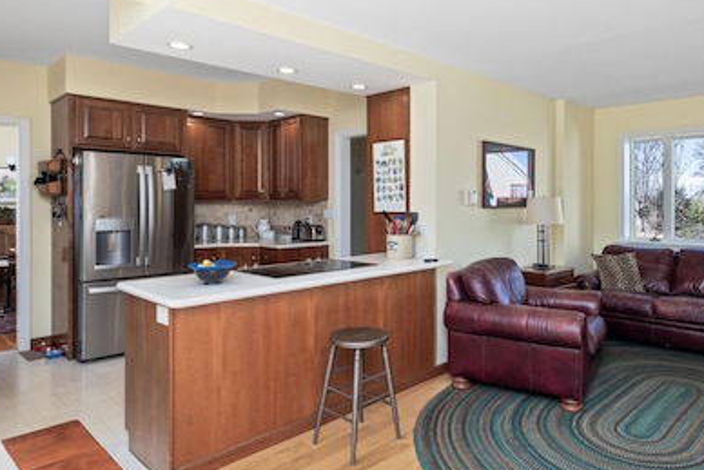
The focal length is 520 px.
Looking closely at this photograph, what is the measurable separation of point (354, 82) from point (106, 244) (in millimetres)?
2529

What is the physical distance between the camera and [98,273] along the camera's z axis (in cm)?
475

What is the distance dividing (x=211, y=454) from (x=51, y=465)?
1.65 m

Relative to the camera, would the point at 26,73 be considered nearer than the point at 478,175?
No

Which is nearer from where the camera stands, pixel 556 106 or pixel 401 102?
pixel 401 102

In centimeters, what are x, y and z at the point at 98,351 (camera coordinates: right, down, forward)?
(-202, 94, 476)

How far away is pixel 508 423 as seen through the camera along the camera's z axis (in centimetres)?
295

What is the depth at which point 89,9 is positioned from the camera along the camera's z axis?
3.52m

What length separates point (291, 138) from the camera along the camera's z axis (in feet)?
18.3

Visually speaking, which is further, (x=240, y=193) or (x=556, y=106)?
(x=240, y=193)

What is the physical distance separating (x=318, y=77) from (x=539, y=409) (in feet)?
8.67

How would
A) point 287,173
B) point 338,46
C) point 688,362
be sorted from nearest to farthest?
1. point 338,46
2. point 688,362
3. point 287,173

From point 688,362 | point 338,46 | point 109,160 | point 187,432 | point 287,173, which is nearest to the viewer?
point 187,432

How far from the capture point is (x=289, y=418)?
9.91 ft

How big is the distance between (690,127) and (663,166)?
0.46 m

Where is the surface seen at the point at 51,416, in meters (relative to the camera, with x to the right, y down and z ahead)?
(-1.78, 1.09, 3.59)

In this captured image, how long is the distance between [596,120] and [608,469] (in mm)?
4124

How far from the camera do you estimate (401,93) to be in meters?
4.00

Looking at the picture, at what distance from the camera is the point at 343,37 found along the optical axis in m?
3.19

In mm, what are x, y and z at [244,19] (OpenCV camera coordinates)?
(-533, -1116, 2774)

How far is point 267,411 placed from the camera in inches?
116

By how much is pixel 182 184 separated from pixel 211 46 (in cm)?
227

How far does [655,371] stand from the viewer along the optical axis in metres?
3.60
